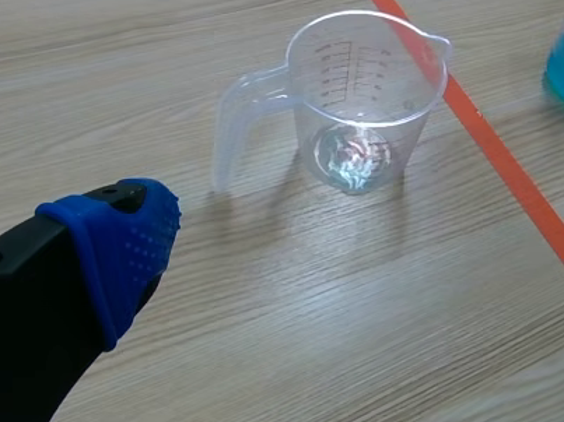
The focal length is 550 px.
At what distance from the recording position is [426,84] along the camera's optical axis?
0.328 meters

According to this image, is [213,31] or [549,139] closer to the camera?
[549,139]

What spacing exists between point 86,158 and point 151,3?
16.3 cm

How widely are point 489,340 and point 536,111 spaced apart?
0.647ft

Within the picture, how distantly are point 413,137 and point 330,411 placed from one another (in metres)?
0.161

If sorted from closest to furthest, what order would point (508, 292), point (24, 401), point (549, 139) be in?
point (24, 401)
point (508, 292)
point (549, 139)

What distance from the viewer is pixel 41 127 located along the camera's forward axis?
39.3cm

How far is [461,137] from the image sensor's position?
0.393m

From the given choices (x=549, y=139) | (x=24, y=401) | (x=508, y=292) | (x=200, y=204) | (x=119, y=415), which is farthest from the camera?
(x=549, y=139)

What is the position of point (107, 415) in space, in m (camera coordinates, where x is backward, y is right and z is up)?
(-0.297, -0.087, -0.104)

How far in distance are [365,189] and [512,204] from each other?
0.339ft

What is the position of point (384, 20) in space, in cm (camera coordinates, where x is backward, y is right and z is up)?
(-32.8, 6.3, 11.8)

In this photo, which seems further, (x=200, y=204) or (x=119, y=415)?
(x=200, y=204)

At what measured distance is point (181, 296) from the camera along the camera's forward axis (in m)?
0.330

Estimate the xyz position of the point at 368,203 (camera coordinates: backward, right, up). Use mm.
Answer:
(-363, 58, 5)

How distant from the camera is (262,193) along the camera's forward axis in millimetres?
367

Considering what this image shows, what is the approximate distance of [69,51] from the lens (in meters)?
0.433

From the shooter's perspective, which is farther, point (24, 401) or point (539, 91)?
point (539, 91)

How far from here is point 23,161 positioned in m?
0.378

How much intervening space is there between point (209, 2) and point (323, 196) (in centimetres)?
21.6

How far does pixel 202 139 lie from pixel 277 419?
19.4 centimetres

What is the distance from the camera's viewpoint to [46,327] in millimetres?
86

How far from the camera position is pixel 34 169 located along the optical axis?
37.5cm
